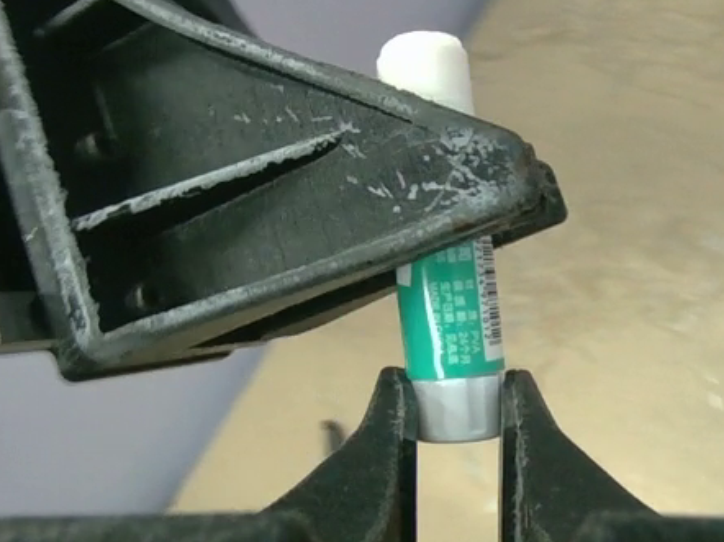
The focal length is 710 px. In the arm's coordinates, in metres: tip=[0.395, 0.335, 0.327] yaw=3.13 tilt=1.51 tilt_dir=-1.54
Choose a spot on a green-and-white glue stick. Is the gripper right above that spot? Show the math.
Green-and-white glue stick: at (449, 307)
Where the gripper would land: (461, 435)
Gap right in the picture ≈ 0.018 m
Gap up in the picture ≈ 0.006 m
Picture right, in the arm's axes = (cos(yaw), sin(yaw)) = (cos(3.13), sin(3.13)) = (-1.000, 0.012)
Picture up, in the arm's axes = (-sin(yaw), cos(yaw)) = (-0.012, -1.000)
Move = gap right × picture right + gap up × picture up = 0.018 × (-1.000, 0.012) + 0.006 × (-0.012, -1.000) = (-0.018, -0.006) m
Goal = tip + move = (0.395, 0.335) + (-0.018, -0.006) = (0.377, 0.329) m
Distance to move = √((-0.018)² + (-0.006)²) = 0.019 m
Lined up (within 0.02 m)? 0.019 < 0.02, so yes
